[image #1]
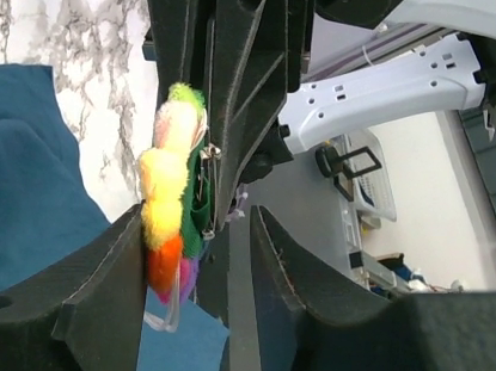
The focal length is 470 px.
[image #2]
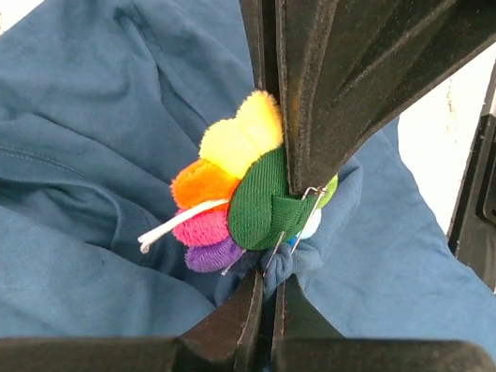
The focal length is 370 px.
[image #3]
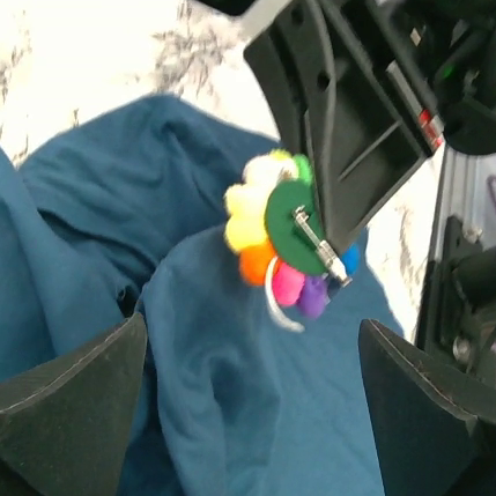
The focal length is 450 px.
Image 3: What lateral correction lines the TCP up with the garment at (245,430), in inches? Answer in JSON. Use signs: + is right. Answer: {"right_in": -0.3}
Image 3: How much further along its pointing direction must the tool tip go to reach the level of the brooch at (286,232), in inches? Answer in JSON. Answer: {"value_in": 1.9}
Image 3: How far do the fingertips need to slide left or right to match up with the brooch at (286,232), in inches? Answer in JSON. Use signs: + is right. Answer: {"right_in": 0.5}
